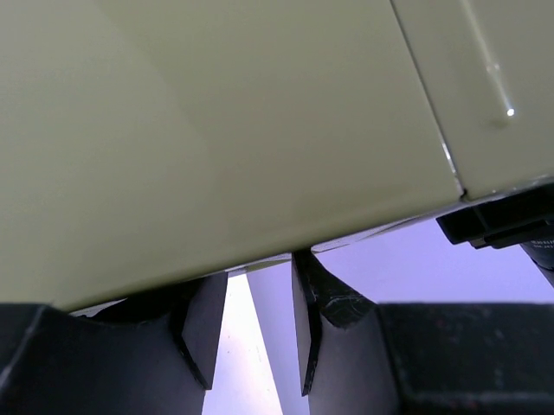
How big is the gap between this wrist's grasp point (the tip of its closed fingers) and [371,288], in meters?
0.538

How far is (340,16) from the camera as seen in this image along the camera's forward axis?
60 millimetres

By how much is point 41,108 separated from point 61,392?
59mm

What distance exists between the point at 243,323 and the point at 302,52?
0.507 m

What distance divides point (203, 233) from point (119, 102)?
31 mm

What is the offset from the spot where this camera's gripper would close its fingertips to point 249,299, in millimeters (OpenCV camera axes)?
(-32, 141, 455)

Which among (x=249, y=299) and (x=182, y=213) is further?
(x=249, y=299)

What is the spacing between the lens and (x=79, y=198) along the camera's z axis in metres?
0.068

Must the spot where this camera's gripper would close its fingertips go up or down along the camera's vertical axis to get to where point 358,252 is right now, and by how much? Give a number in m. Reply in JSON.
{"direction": "down", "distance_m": 0.062}

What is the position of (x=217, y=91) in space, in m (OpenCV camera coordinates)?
(-0.010, -0.022, 0.062)

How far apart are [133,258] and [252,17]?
5.1cm

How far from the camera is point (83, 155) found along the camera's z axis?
0.222ft

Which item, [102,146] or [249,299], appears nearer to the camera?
[102,146]

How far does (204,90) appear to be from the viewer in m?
0.063

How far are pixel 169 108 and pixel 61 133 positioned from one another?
0.080 ft

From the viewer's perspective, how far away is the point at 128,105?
6.6 centimetres

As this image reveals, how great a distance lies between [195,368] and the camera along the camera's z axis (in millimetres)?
75

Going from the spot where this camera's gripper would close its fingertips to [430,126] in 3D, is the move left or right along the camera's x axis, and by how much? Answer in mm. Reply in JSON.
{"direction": "right", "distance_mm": 32}

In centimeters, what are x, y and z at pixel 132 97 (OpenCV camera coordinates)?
(-2.7, -2.2, 6.6)

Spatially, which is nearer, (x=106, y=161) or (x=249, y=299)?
(x=106, y=161)

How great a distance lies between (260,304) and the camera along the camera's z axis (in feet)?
2.151

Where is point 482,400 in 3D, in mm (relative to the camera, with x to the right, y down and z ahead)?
(18, 16, 29)

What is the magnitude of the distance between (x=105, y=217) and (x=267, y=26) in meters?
0.048

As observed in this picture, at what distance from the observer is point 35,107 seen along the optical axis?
2.74 inches

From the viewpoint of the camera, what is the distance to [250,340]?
534 millimetres
